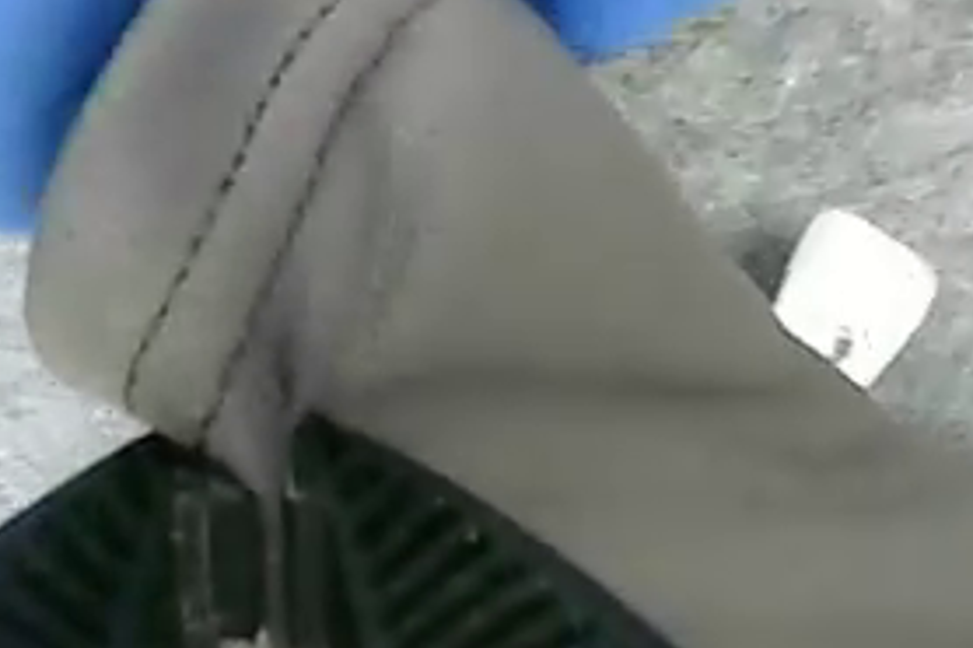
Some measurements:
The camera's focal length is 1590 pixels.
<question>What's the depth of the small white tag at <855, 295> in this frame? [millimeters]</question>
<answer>170 mm</answer>
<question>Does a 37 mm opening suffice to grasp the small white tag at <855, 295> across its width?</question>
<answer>Yes</answer>
